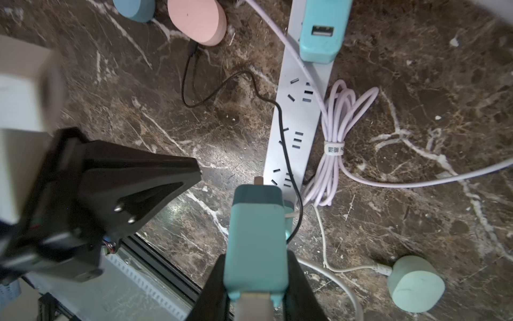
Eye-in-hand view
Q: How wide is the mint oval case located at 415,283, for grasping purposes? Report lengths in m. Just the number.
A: 0.057
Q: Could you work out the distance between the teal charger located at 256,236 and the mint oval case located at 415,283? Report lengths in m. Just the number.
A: 0.230
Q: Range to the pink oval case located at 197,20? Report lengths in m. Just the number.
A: 0.178
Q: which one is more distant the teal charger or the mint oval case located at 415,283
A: mint oval case
